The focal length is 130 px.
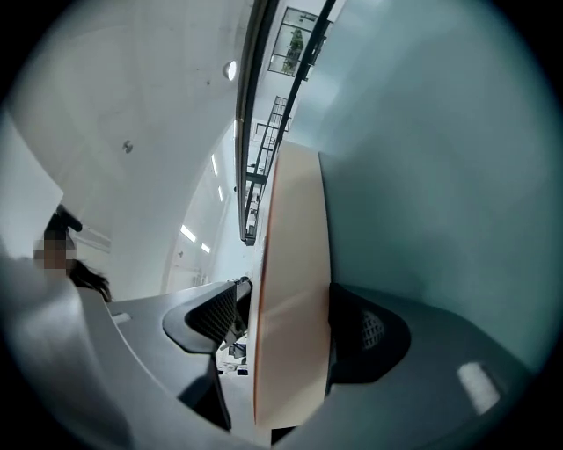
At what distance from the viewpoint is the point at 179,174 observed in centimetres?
223.9

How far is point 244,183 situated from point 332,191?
947mm

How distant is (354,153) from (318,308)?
13.0 centimetres

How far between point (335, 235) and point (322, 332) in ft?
0.27

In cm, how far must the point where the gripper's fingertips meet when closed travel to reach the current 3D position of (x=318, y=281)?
3.8

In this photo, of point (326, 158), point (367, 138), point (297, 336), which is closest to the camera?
point (297, 336)

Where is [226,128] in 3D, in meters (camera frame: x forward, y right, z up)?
(3.076, -1.516, 2.524)

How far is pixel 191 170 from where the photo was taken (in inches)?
93.95

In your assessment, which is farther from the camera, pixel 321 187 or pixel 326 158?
pixel 326 158

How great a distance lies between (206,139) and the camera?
106.13 inches

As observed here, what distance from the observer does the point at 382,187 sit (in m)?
0.07

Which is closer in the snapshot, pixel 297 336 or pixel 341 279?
pixel 297 336

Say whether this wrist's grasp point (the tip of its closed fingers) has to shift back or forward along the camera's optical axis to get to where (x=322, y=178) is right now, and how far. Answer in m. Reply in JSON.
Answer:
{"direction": "forward", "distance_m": 0.029}

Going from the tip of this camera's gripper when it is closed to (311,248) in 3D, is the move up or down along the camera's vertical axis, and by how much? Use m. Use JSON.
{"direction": "up", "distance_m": 0.027}

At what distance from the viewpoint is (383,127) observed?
0.07 meters

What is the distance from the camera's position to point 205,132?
2.72 metres

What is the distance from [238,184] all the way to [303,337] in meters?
1.04

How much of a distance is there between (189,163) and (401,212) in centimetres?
333.9

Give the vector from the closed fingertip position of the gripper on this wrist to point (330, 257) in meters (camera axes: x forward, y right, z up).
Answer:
(0.014, 0.054, 0.017)

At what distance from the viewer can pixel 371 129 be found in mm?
83

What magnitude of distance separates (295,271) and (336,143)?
14.7 cm

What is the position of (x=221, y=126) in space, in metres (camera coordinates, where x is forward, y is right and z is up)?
(3.017, -1.661, 2.596)

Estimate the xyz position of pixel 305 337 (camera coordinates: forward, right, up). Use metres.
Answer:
(0.065, 0.015, -0.074)

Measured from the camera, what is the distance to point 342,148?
4.92 inches

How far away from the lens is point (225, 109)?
326.6cm

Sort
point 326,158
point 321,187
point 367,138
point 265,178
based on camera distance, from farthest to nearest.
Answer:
point 265,178, point 326,158, point 321,187, point 367,138

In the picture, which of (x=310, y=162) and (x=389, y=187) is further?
(x=310, y=162)
